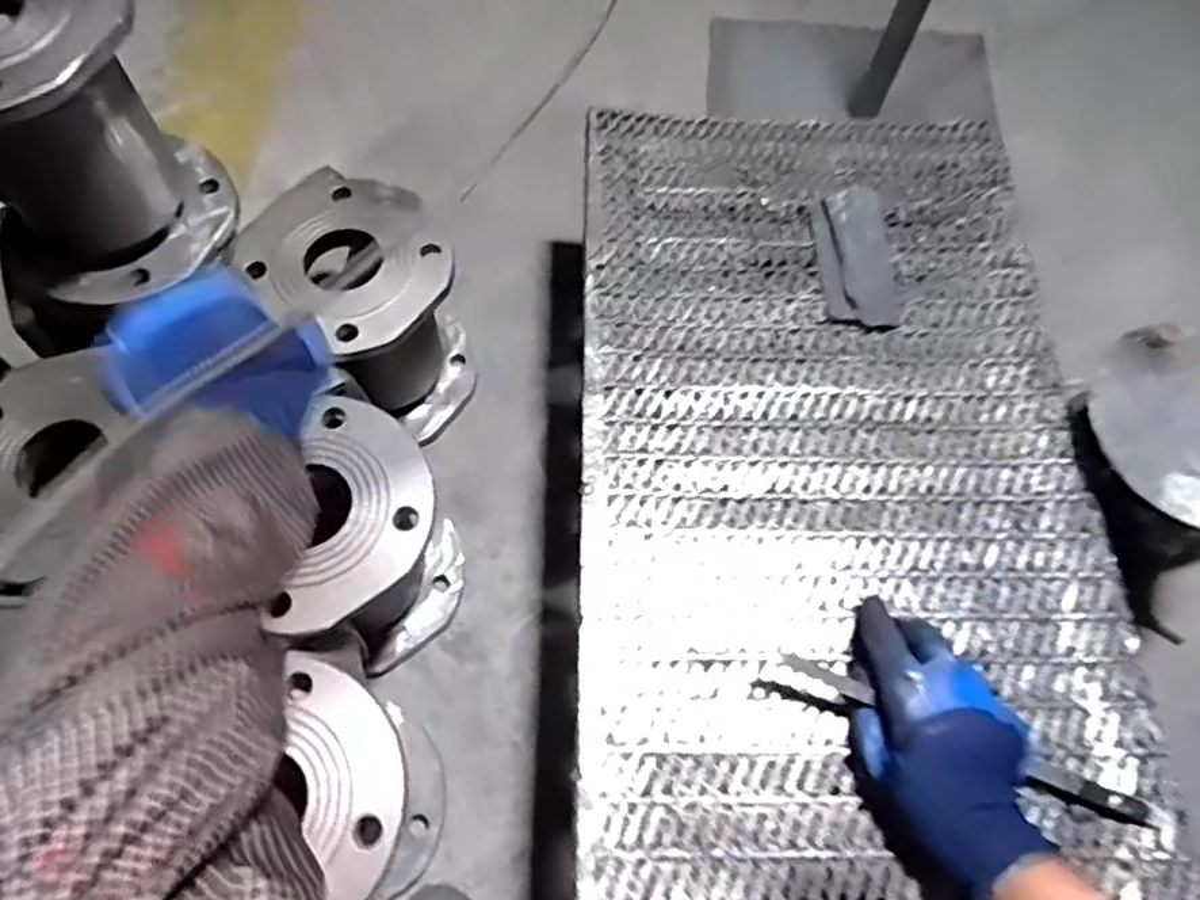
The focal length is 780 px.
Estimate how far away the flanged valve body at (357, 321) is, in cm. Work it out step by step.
Opposite edges: (279, 194), (471, 397)
Actual size ≈ 26.9 cm
Size in pixels = √((471 − 279)² + (397 − 194)²) = 279 px
Distance = focal length × actual size / size in pixels = 780 × 26.9 / 279 = 75.2 cm
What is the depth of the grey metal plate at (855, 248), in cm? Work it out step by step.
Opposite edges: (850, 186), (874, 328)
Actual size ≈ 12.5 cm
Size in pixels = √((874 − 850)² + (328 − 186)²) = 144 px
Distance = focal length × actual size / size in pixels = 780 × 12.5 / 144 = 67.7 cm
